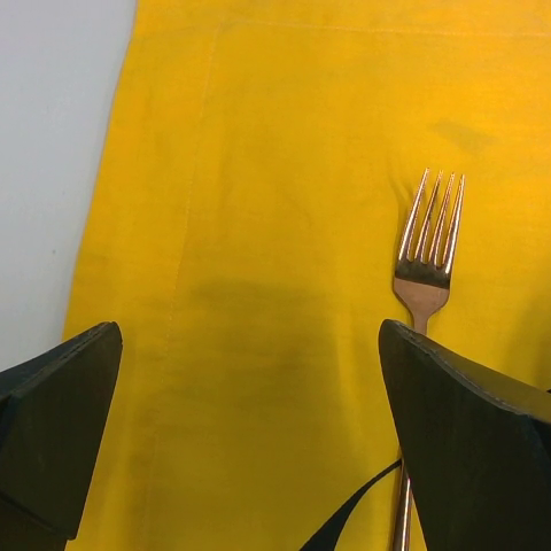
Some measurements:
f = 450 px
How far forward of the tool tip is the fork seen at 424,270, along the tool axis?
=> approx. 4.4 cm
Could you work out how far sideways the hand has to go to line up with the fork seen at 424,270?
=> right by 7.5 cm
